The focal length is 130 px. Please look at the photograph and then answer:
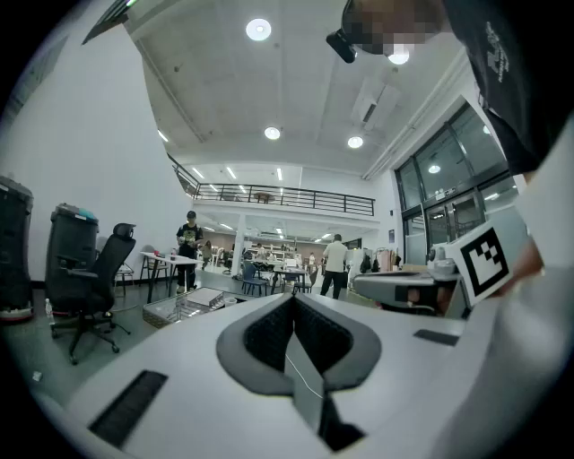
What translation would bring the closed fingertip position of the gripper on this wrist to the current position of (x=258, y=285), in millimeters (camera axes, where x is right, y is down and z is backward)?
(-588, 1029, -2337)

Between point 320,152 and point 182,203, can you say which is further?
point 320,152

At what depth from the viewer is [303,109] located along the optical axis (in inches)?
152.95

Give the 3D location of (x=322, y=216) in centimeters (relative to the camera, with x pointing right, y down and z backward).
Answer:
(122.9, -46.5, -489.9)

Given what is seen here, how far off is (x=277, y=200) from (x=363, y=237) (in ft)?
13.987

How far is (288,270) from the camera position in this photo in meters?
2.514

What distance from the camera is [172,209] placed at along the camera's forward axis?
102.70 inches

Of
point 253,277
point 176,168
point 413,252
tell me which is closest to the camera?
point 253,277

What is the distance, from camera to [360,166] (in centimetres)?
535.9

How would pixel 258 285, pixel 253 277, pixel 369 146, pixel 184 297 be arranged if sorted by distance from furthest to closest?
pixel 369 146
pixel 253 277
pixel 258 285
pixel 184 297

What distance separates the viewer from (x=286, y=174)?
7.151 m

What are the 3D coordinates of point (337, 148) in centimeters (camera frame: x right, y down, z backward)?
(217.5, -362.6, -536.1)

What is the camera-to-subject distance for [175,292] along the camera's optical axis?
198.9 cm

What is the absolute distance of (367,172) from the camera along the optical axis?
5.021 metres

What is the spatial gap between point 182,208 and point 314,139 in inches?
217.15

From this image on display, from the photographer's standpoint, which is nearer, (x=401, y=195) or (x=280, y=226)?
(x=401, y=195)

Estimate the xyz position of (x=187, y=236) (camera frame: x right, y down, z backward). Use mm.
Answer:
(-1965, 140, -2276)

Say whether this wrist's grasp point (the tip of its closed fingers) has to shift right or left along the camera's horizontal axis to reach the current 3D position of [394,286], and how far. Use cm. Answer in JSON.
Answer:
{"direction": "right", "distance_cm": 11.2}

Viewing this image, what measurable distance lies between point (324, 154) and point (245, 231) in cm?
461.0

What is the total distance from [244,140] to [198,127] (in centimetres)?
230.0

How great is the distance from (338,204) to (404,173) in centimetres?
288.1

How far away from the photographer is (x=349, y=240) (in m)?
6.994

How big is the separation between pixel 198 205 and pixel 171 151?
14.466ft

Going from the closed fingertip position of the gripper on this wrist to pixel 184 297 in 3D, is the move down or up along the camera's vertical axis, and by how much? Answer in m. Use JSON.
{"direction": "down", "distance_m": 0.385}

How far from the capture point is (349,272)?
5665 millimetres

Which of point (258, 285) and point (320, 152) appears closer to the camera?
point (258, 285)

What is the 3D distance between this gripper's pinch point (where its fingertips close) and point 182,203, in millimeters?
4038
